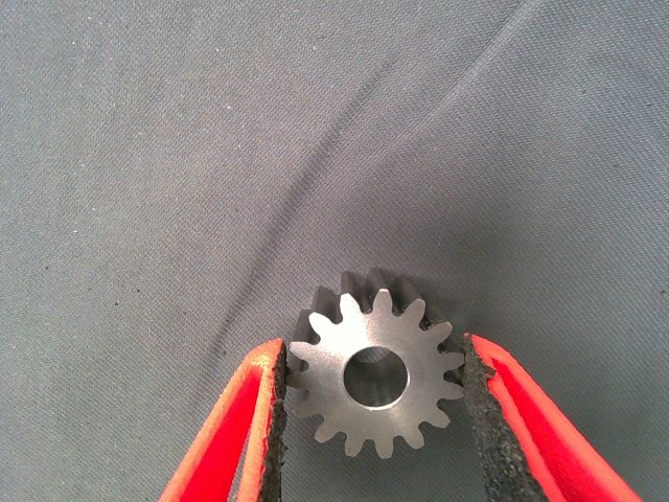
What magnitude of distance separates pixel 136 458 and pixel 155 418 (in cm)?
1.5

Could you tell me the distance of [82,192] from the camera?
0.356 feet

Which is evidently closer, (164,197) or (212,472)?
(212,472)

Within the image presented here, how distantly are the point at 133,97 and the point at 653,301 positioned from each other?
154mm

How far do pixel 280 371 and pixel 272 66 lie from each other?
0.250 feet

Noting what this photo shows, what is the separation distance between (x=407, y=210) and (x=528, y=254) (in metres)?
0.036

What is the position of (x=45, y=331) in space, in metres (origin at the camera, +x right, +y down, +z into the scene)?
(-0.084, 0.021, 0.114)

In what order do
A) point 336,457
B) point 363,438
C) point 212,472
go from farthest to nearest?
point 336,457, point 363,438, point 212,472

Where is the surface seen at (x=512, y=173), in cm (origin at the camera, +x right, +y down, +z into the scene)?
(4.7, -2.3, 10.8)

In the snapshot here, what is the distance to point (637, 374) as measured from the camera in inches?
4.60

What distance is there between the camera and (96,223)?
109mm

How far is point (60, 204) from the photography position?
0.109 metres

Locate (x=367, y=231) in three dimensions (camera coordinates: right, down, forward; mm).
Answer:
(8, -7, 110)

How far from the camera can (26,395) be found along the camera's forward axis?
0.117 metres

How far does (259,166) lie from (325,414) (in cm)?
6.4

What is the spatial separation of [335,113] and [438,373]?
69 mm

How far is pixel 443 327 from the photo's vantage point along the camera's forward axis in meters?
0.086

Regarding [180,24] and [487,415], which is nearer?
[487,415]

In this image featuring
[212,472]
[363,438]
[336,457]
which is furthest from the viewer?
[336,457]

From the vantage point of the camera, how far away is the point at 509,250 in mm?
111

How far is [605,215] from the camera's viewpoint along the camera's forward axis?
0.110 meters

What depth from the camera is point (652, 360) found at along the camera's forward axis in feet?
0.381

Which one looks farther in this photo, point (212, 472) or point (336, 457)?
point (336, 457)
